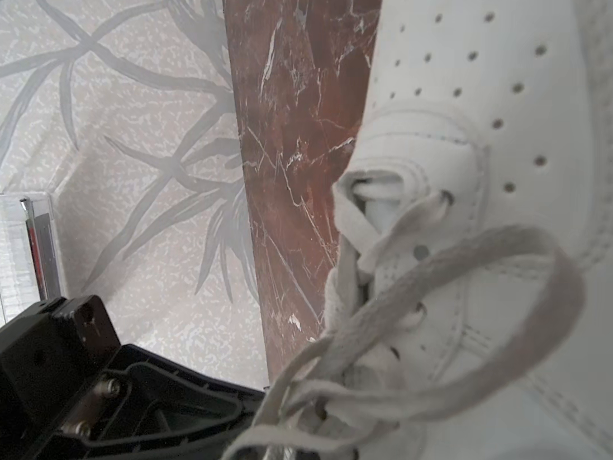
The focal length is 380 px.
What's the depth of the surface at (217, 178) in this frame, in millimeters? ~694 millimeters.
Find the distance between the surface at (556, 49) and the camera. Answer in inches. ~3.0 inches.
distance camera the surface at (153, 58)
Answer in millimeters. ~635 millimeters.
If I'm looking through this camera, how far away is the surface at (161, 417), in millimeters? ~154 millimeters.
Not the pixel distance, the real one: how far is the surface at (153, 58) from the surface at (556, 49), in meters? ~0.683 meters.
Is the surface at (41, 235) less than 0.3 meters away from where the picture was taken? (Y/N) N.
